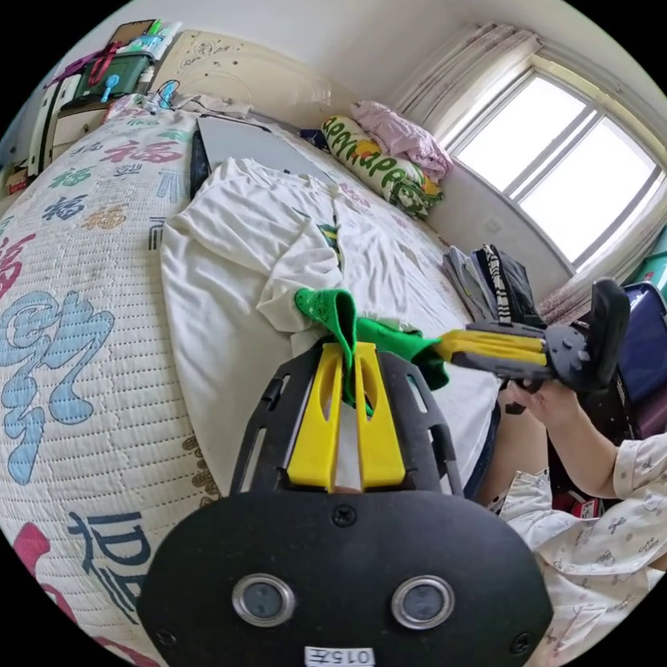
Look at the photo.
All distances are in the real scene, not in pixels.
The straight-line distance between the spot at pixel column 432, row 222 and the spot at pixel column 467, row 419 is 197 centimetres.
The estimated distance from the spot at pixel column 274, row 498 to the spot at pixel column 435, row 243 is 170 centimetres.
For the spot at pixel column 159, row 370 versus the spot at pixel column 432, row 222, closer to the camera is the spot at pixel column 159, row 370.
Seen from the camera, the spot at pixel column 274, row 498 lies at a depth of 5 centimetres.
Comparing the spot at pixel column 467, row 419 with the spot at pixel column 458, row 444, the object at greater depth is the spot at pixel column 467, row 419.
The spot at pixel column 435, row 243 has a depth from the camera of 142 centimetres.
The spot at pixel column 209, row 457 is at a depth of 15 centimetres.
